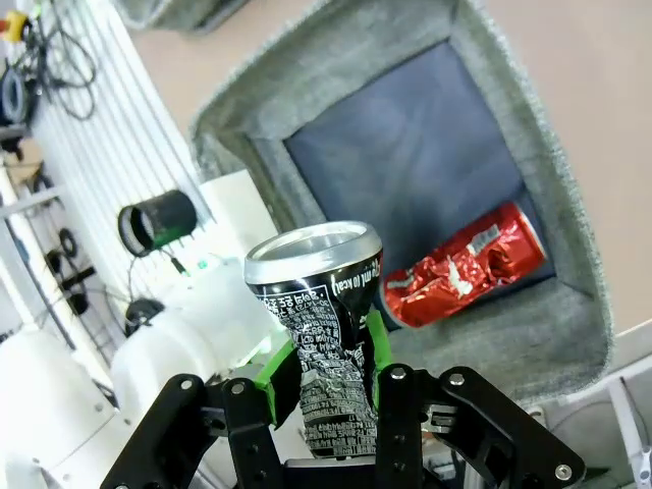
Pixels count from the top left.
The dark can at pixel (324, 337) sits 4.9 inches from the camera.
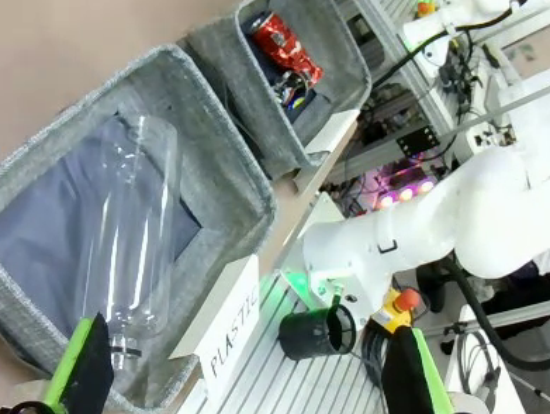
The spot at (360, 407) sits 36.7 inches from the camera.
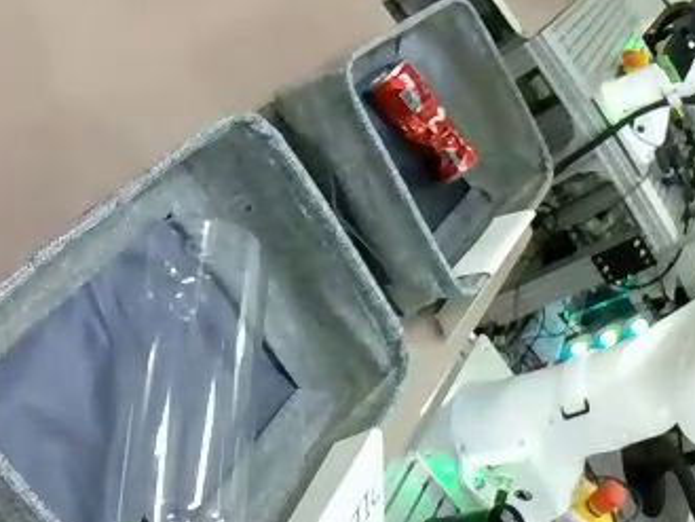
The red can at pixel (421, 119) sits 29.9 inches from the camera.
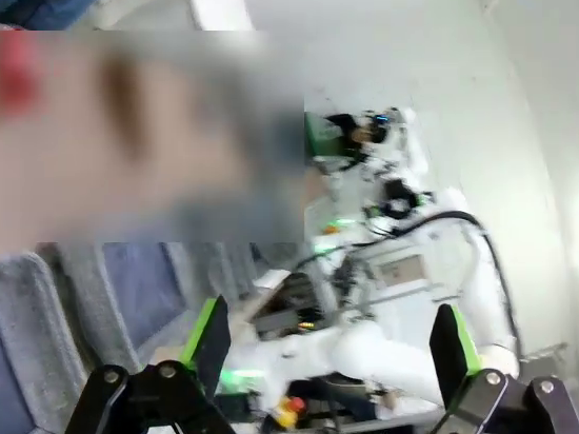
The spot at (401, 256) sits 110.8 inches from the camera.
